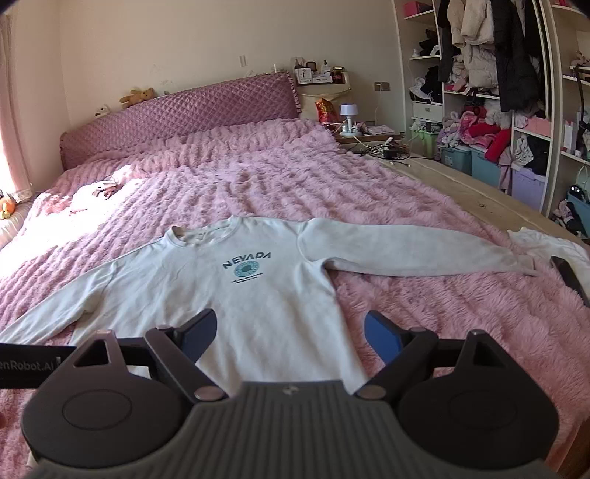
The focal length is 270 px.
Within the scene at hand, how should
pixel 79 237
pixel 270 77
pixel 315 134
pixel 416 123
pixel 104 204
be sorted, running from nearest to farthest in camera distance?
pixel 79 237 → pixel 104 204 → pixel 315 134 → pixel 270 77 → pixel 416 123

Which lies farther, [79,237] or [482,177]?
[482,177]

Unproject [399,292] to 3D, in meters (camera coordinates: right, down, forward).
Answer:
(0.174, 0.071, 0.420)

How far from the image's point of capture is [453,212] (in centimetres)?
65.2

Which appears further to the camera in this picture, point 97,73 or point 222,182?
point 97,73

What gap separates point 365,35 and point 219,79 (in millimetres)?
1461

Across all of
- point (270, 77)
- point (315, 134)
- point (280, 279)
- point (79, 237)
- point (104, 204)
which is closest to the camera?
point (280, 279)

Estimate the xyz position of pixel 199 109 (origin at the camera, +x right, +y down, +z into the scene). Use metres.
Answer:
(-0.729, -1.105, 1.903)

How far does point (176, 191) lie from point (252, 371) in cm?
104.9

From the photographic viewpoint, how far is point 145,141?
1863 millimetres

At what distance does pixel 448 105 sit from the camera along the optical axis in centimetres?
193.5

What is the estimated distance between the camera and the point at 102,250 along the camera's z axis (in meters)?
0.708

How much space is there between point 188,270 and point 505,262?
0.632 meters

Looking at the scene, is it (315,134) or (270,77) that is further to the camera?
(270,77)

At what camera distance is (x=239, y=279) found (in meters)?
0.516

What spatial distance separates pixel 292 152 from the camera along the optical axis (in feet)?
4.634

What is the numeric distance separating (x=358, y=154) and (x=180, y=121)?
4.703ft

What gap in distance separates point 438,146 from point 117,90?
9.772ft

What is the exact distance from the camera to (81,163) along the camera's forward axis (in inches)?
71.38

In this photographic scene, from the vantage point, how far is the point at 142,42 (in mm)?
1700

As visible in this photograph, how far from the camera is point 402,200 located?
725mm

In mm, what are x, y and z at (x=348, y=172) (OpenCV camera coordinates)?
(219, -296, 1027)

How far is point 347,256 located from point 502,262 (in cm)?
30.4
